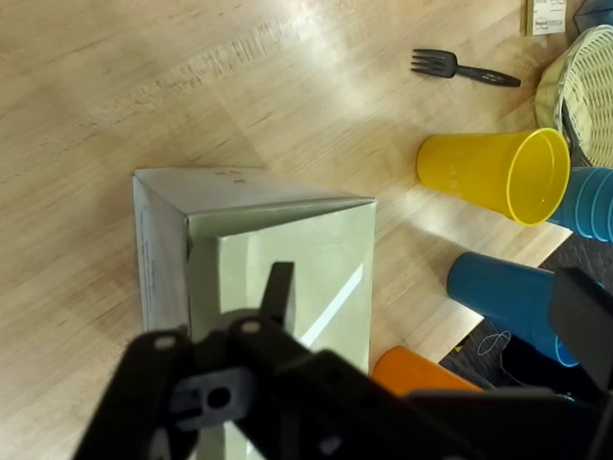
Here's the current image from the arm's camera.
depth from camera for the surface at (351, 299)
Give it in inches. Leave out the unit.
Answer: 10.9
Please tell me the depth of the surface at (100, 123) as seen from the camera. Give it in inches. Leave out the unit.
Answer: 13.4
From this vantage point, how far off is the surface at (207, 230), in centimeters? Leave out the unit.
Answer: 23.1
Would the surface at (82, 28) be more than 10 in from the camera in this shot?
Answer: yes
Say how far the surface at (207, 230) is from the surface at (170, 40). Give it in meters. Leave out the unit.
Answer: 0.191
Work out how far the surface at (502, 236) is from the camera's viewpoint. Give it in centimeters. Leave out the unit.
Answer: 59.2
